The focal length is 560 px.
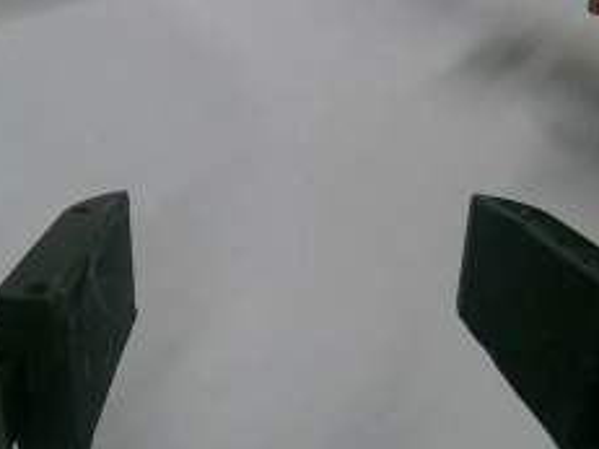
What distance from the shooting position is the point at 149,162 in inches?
7.53

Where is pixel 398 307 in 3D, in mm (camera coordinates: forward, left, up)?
(213, -36, -31)

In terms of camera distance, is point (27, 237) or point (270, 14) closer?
point (27, 237)

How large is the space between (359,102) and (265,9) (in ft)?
0.213

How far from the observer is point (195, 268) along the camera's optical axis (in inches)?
7.01

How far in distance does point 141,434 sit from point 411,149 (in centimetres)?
18.0

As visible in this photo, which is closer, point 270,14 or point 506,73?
point 270,14

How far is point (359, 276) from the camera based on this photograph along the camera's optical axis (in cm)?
21.1

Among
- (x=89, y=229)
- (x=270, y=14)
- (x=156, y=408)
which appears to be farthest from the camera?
(x=270, y=14)

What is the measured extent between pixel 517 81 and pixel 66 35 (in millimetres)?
267

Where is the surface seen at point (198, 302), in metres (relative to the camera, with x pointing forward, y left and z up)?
(0.172, 0.032, -0.024)

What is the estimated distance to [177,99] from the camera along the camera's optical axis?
213mm

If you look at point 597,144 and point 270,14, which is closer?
point 270,14

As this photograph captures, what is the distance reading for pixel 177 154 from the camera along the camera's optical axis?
19.9 centimetres

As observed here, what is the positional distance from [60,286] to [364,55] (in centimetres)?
25.0

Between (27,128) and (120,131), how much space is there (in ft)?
0.102

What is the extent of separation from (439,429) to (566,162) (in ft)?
0.659

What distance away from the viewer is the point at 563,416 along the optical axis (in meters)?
0.082

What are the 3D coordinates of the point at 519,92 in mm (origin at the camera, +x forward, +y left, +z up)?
(350, -130, 79)

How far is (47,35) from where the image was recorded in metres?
0.198

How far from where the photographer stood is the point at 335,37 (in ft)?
0.946

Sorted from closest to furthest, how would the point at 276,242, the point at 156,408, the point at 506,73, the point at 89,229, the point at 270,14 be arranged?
the point at 89,229 < the point at 156,408 < the point at 276,242 < the point at 270,14 < the point at 506,73

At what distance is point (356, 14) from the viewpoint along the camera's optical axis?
12.22 inches
